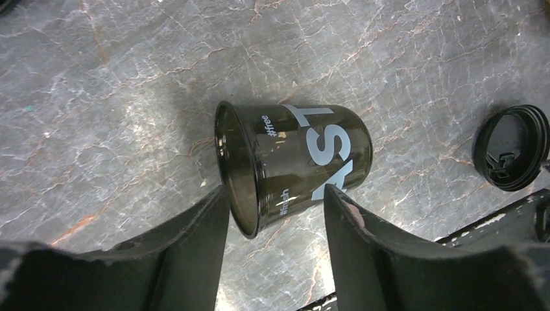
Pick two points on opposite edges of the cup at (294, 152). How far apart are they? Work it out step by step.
Actual size ~ 11.1 cm
Opposite edges: (220, 174), (367, 131)
Size in pixels = sqrt((367 - 220)**2 + (174 - 131)**2) = 153 px
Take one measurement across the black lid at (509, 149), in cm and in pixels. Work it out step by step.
Actual size ~ 8.8 cm
Opposite edges: (492, 183), (533, 106)
Size in pixels = sqrt((533 - 492)**2 + (183 - 106)**2) = 87 px
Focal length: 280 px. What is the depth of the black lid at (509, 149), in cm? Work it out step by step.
Distance from the camera = focal length * actual size / size in pixels = 280 * 8.8 / 87 = 28.3 cm
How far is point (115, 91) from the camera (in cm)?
18.8
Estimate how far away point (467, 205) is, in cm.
31.5
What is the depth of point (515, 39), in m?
0.28
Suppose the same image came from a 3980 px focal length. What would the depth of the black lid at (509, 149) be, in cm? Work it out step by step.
Distance from the camera = focal length * actual size / size in pixels = 3980 * 8.8 / 87 = 402.6 cm
